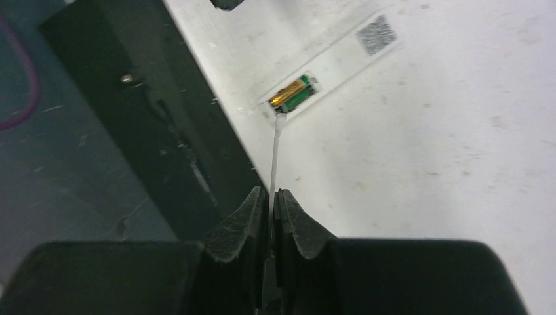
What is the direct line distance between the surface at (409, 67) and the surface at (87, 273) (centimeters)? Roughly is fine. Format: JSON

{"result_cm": 32}

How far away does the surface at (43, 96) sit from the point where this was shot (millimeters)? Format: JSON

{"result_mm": 316}

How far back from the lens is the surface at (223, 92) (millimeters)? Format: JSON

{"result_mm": 305}

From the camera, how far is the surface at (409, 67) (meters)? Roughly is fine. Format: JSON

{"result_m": 0.29}

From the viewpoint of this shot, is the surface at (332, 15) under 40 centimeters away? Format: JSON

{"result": true}

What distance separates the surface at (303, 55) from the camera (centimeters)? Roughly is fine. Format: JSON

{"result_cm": 29}

